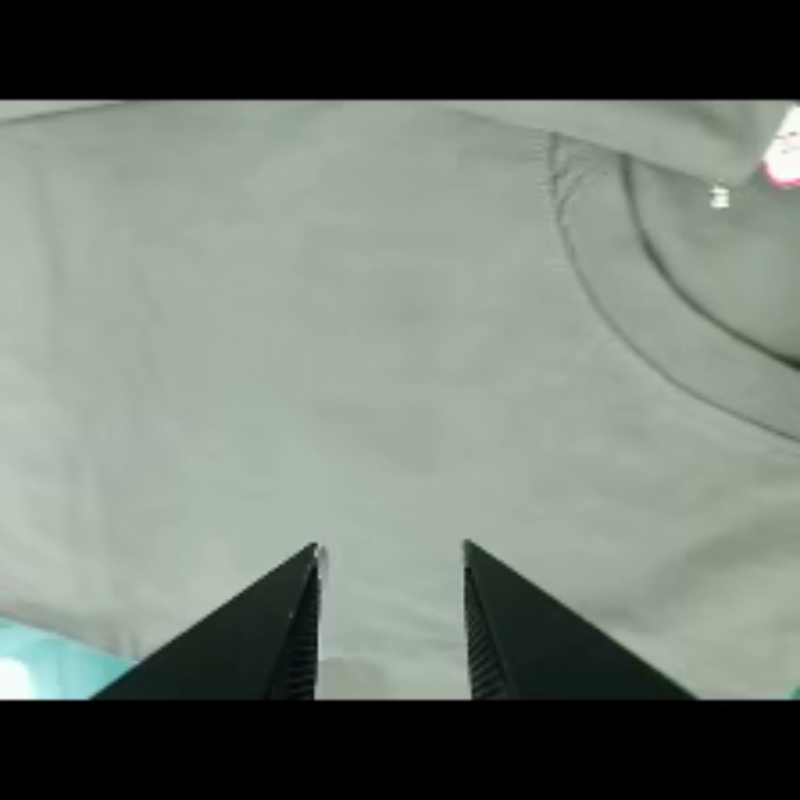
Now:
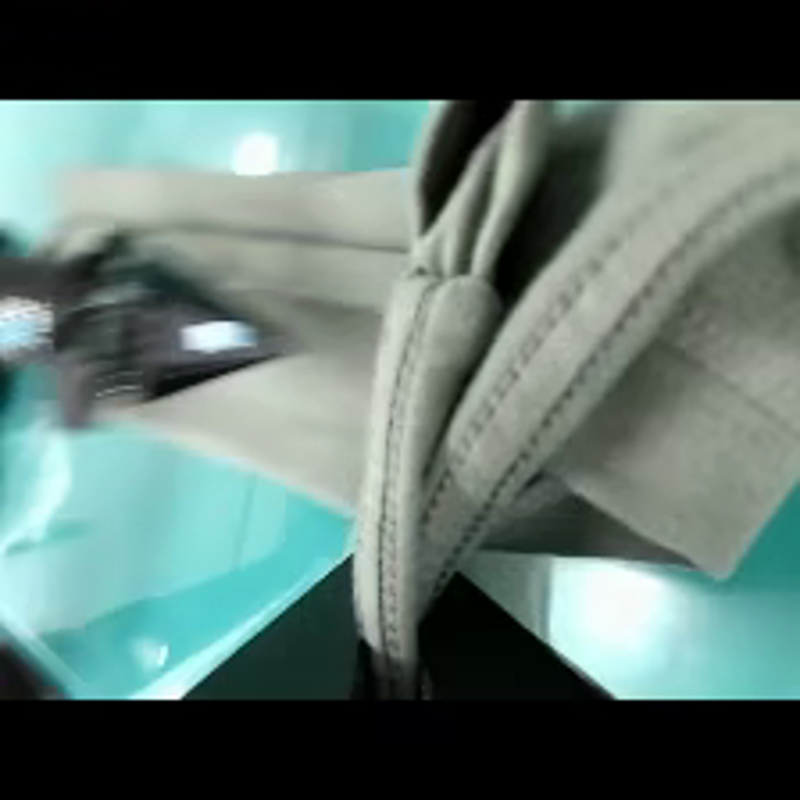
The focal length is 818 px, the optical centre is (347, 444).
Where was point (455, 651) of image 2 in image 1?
on the gripper
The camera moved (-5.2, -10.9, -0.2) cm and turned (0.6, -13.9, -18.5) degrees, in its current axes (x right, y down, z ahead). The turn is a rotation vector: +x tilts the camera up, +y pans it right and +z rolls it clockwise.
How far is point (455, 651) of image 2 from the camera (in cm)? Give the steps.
Same point in image 1: it moves with the camera, so can't triangulate
Depth by eye ≈ 11.7 cm
